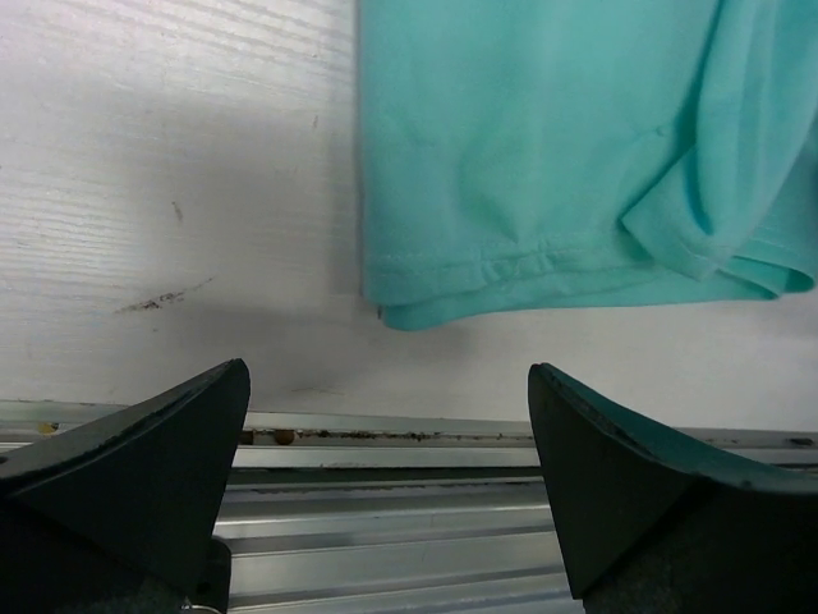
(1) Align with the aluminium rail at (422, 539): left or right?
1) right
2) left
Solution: 1
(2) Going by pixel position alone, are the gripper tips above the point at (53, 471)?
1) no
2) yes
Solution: 2
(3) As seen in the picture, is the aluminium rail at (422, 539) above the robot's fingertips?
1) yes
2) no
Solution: 2
